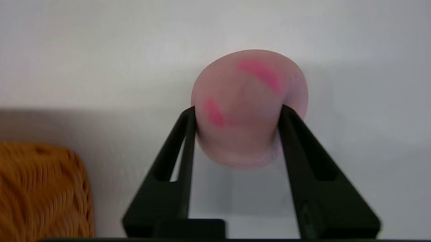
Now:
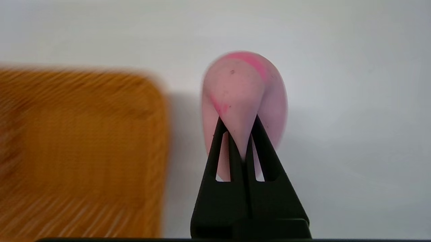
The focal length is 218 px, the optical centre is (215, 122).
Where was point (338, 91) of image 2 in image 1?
[365, 87]
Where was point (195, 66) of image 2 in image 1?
[112, 57]
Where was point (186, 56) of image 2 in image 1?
[93, 38]
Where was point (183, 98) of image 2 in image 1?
[101, 116]
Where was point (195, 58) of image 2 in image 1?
[109, 41]
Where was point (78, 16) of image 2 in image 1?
out of view
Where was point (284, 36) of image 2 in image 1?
out of view
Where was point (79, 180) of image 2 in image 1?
out of view
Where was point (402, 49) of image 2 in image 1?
out of view
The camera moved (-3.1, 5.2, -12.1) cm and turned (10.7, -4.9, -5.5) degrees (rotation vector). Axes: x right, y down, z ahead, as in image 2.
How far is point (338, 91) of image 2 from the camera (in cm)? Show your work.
Match in image 1: (365, 87)
Lens distortion: small
Corrected for the turn = (365, 87) rotated by (-10.7, 4.9, 5.5) degrees = (394, 143)
Shift in x = 394 − 338 = 56 px
Pixels from centre = 394 − 215 = 179 px
Depth = (focal length × move right − pixels from centre × move ahead) ÷ shift = (218 × (-3.1) − 179 × (-12.1)) ÷ 56 = (-675.8 − (-2165.9)) ÷ 56 = 1490.1 ÷ 56 = 26.6 cm
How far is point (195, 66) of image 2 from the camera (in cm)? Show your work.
Match in image 1: (112, 57)
Lens distortion: small
Corrected for the turn = (112, 57) rotated by (-10.7, 4.9, 5.5) degrees = (142, 93)
Shift in x = 142 − 195 = -53 px
Pixels from centre = 142 − 215 = -73 px
Depth = (focal length × move right − pixels from centre × move ahead) ÷ shift = (218 × (-3.1) − (-73) × (-12.1)) ÷ (-53) = (-675.8 − 883.3) ÷ (-53) = -1559.1 ÷ (-53) = 29.4 cm
